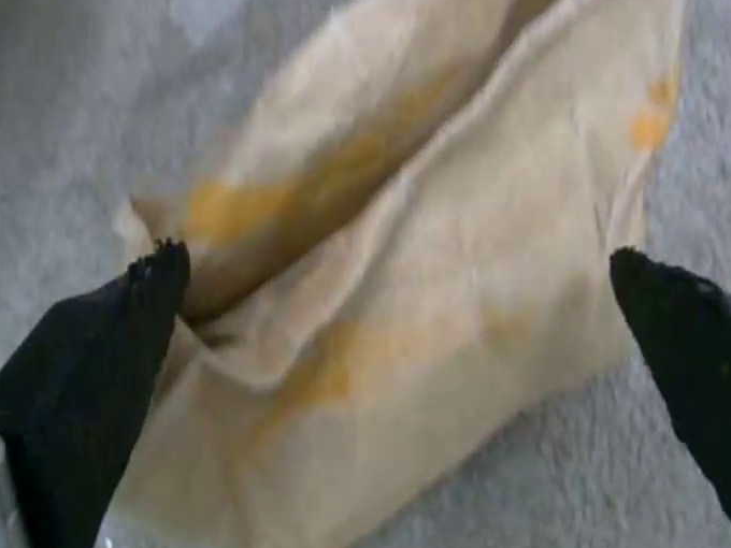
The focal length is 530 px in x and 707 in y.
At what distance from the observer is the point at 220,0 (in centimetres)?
24.4

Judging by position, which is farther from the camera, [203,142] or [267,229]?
[203,142]

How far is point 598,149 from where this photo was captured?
14.3cm

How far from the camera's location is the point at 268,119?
0.138 meters

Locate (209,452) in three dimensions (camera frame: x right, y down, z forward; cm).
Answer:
(-3.9, 3.3, 13.0)

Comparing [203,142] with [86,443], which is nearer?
[86,443]

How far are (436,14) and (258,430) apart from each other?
9.7 centimetres

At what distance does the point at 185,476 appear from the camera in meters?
0.127

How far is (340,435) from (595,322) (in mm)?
75

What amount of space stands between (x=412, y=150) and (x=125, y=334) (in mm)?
86

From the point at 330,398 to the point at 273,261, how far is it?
0.033 meters

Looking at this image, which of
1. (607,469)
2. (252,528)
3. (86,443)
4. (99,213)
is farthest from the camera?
(99,213)

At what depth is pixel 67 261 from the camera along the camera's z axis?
8.49 inches

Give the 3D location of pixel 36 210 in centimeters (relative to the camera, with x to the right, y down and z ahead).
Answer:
(-14.4, -2.1, 22.6)

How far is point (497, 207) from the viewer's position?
14.3 centimetres

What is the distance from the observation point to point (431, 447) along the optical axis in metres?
0.148

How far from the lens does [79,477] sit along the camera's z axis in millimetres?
80

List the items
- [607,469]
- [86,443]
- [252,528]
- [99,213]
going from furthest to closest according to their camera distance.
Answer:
1. [99,213]
2. [607,469]
3. [252,528]
4. [86,443]

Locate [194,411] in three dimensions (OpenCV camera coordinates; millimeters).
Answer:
(-41, 25, 125)

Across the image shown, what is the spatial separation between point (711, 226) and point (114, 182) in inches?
9.11

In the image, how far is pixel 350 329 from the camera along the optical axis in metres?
0.141

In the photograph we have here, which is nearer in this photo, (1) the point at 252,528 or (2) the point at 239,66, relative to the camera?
(1) the point at 252,528

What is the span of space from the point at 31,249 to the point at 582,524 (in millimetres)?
226
